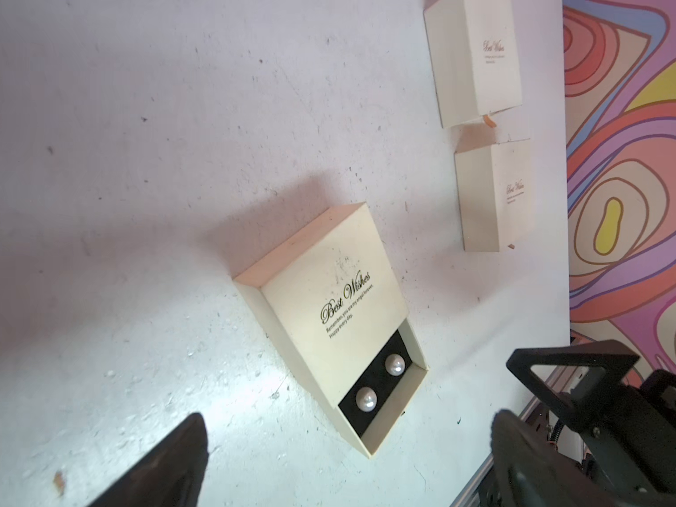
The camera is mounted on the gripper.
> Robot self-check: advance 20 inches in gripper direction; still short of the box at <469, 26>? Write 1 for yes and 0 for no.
0
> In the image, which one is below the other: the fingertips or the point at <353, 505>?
The point at <353, 505>.
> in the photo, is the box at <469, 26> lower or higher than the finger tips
Higher.
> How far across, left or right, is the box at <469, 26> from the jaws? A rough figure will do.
4 inches to the right.
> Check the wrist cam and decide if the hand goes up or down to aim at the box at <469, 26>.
Up.
